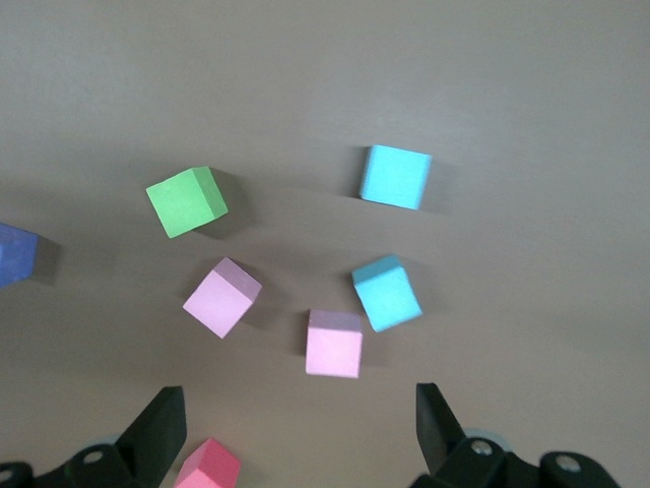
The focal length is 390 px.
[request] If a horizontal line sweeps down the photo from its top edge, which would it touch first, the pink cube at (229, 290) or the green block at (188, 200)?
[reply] The green block
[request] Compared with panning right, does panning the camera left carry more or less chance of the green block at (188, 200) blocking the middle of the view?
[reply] More
